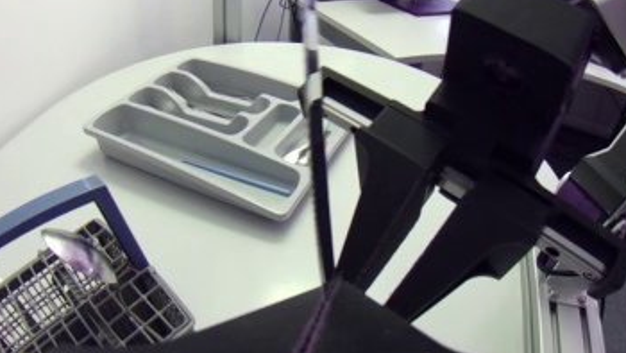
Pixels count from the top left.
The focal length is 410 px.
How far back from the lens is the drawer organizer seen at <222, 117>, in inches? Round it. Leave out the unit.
26

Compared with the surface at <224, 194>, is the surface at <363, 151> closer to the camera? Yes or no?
Yes

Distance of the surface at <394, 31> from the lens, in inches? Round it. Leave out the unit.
43

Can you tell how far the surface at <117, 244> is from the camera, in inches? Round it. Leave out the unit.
12

